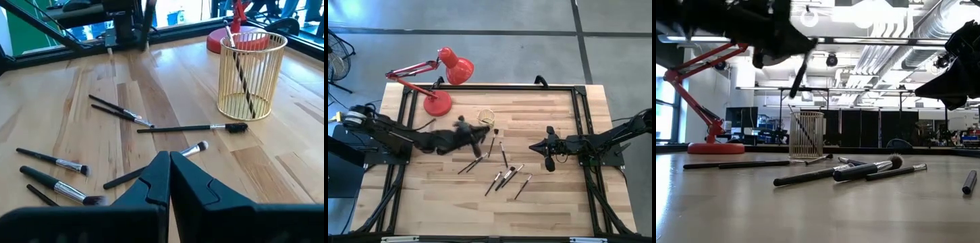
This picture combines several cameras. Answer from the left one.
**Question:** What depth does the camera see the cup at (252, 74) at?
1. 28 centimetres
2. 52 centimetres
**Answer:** 1.

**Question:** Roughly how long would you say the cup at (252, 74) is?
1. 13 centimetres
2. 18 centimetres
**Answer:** 1.

